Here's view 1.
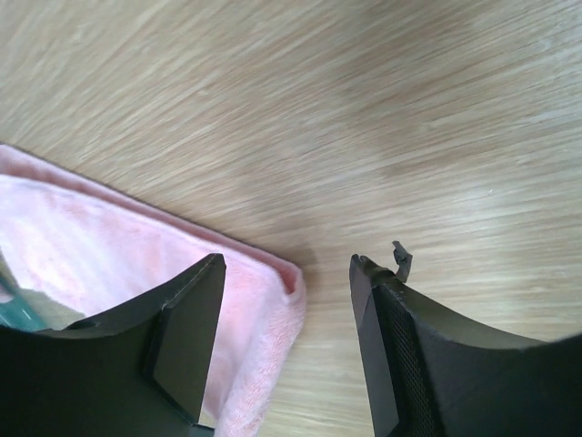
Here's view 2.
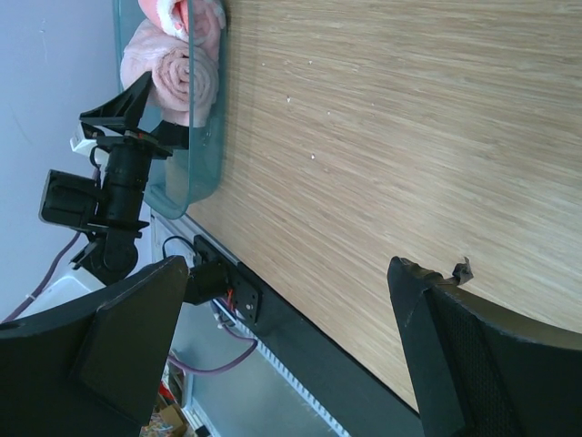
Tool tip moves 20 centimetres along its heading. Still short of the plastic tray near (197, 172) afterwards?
Yes.
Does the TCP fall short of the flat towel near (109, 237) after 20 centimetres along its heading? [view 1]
No.
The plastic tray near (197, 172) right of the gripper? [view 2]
No.
